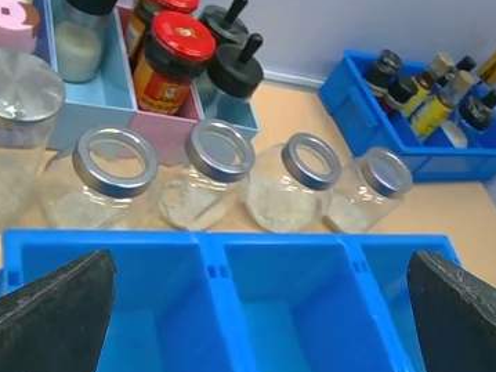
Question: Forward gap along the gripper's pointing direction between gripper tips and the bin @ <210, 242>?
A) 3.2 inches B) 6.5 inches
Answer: B

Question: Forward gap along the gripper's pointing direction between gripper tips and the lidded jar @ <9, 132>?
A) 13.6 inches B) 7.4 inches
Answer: B

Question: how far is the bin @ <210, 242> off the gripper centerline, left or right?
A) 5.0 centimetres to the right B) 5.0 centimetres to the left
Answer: B

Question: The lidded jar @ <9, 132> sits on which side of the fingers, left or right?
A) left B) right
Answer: A

